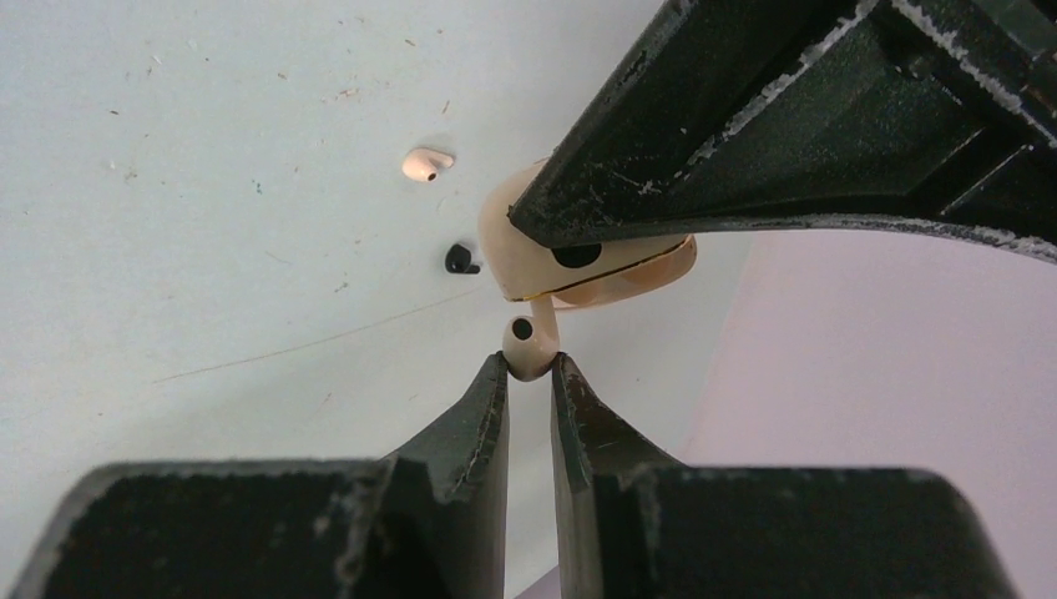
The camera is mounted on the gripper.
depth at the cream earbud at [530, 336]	14 cm.
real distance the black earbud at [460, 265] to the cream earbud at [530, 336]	19 cm.
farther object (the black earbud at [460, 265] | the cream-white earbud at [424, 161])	The black earbud.
